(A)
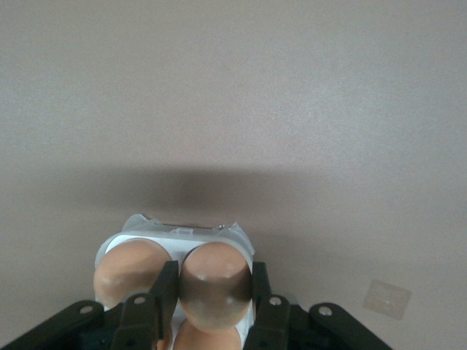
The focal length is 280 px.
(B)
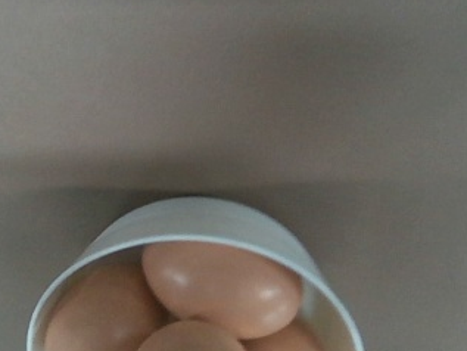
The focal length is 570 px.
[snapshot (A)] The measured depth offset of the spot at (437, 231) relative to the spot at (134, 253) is three centimetres.
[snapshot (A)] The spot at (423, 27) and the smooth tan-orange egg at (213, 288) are twenty-one centimetres apart.
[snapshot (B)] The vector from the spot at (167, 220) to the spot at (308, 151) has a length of six centimetres.
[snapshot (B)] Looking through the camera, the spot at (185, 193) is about twenty-two centimetres away.
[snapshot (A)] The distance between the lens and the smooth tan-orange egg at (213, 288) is fourteen centimetres.
